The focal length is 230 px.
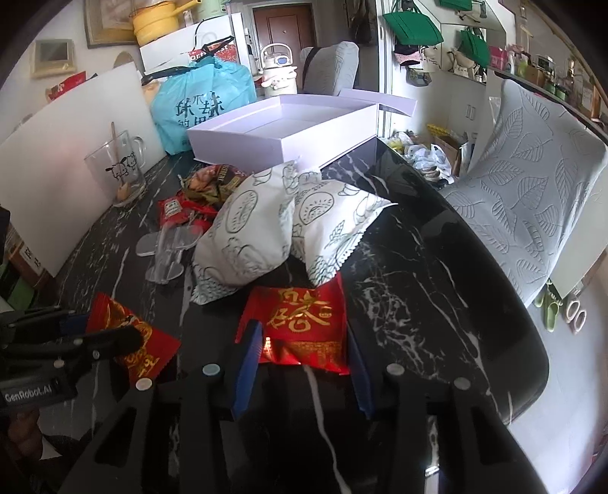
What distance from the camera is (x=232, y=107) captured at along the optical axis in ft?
1.146

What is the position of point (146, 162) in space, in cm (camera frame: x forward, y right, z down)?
(36.3, -31.2, -20.4)

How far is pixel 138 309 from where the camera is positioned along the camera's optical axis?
16.7 cm

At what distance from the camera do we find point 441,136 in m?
1.595

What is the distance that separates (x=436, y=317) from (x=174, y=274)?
8.14 inches

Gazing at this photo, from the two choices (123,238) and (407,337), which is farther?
(123,238)

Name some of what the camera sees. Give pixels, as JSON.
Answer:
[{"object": "brown door", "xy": [285, 27]}, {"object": "leaf-patterned chair", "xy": [532, 197]}]

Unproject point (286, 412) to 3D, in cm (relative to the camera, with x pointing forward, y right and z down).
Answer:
(11.3, -0.9, 8.4)

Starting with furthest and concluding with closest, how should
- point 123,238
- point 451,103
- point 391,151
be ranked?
point 451,103, point 391,151, point 123,238

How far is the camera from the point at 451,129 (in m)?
1.641

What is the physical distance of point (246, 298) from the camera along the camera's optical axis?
16.5 centimetres

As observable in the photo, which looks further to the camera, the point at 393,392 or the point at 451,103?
the point at 451,103

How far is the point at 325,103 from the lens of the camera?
13.96 inches

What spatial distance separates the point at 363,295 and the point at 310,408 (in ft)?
0.273

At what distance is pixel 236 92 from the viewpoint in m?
0.331

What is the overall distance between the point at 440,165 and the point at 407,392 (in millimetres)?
2050

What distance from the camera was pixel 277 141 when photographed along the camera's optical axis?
0.679ft

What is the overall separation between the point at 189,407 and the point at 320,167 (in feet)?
0.906
